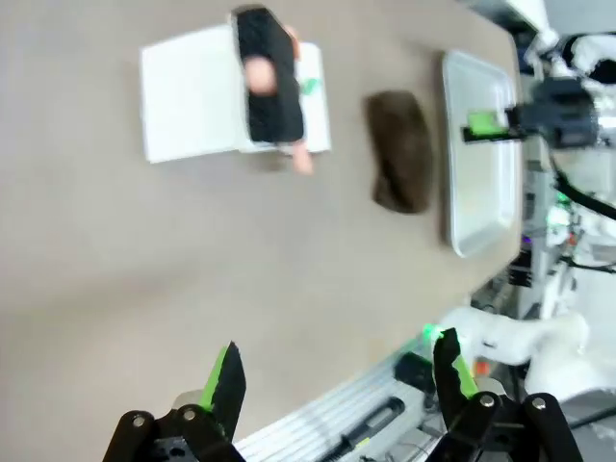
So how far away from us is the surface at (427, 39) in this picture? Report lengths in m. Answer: approx. 0.477 m
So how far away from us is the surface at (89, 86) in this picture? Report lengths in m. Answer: approx. 0.229 m
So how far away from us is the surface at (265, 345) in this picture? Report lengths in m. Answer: approx. 0.375 m
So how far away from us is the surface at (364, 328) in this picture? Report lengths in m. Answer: approx. 0.475 m
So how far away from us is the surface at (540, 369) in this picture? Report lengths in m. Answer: approx. 0.601 m
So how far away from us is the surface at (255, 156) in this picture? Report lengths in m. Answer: approx. 0.335 m
